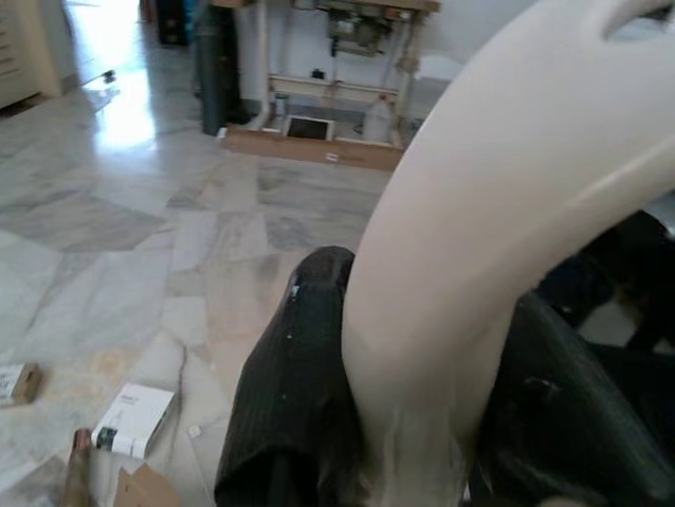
**Question:** depth check: the point at [46, 401] vs the point at [479, 214], which is farther
Answer in JSON.
**Answer:** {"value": "point at [46, 401]"}

**Question:** depth check: the point at [176, 312] vs the point at [532, 187], which is farther
Answer in JSON.
**Answer:** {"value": "point at [176, 312]"}

**Question:** depth check: the point at [192, 391] vs the point at [478, 435], which is farther
Answer in JSON.
**Answer:** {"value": "point at [192, 391]"}

**Question:** Give the depth of the point at [468, 449] relative to the camera. In cm, please. Answer in JSON.
**Answer:** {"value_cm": 6.6}

**Question:** What's the distance between the point at [532, 187] and the point at [192, 391]? In cm, please. Answer in JSON.
**Answer:** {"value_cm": 100.4}

